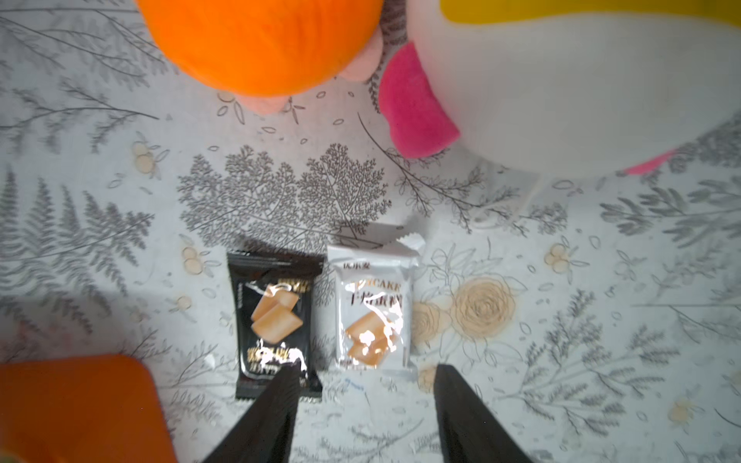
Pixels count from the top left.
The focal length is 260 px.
how do i move the hand so it points straight at the black packet near (263, 274), left/right and up/down
(Unit: metres) Answer in JSON. Positive means right and up.
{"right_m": -0.059, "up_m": 0.003}
How much approach distance remains between the fingertips and the black packet near (263, 274) (metres)? Answer in JSON.
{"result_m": 0.058}
With depth held fixed, what translation aligns the gripper with the white packet near (371, 272) (metres)? Answer in JSON. Count right and up as positive.
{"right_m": 0.002, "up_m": 0.006}
How far should I advance the hand so its fingertips are level with the white packet near (371, 272) (metres)? Answer in JSON.
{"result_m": 0.055}
